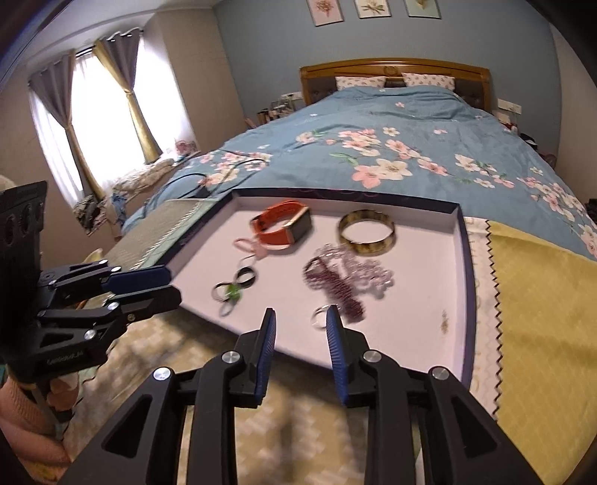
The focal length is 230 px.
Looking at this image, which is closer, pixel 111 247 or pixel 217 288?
pixel 217 288

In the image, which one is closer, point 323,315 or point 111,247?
point 323,315

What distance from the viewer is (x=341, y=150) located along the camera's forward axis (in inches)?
21.23

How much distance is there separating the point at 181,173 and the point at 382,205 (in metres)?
1.003

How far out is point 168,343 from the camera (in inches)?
7.11

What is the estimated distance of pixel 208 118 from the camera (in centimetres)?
208.3

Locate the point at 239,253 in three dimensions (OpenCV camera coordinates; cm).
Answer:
(-6.8, -0.6, 25.3)

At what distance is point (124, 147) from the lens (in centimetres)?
167.4

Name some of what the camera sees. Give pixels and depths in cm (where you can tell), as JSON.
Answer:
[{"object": "black ring", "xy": [246, 277]}, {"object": "silver ring", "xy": [322, 315]}, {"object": "tortoiseshell bangle", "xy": [368, 231]}, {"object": "green-stone ring", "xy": [230, 295]}, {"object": "orange watch", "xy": [284, 228], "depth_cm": 22.6}]

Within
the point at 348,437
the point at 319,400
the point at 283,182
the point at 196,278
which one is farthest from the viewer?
the point at 283,182

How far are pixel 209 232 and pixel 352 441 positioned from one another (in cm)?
28.3

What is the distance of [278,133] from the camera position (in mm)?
1030

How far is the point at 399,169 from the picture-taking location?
46.5cm

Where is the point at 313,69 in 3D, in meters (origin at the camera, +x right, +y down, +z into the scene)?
(0.131, -1.864, 1.687)

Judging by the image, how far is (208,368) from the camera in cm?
6.9

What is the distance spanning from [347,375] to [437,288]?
137mm

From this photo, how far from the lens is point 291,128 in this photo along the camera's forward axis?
0.986m

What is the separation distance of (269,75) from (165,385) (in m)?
2.854
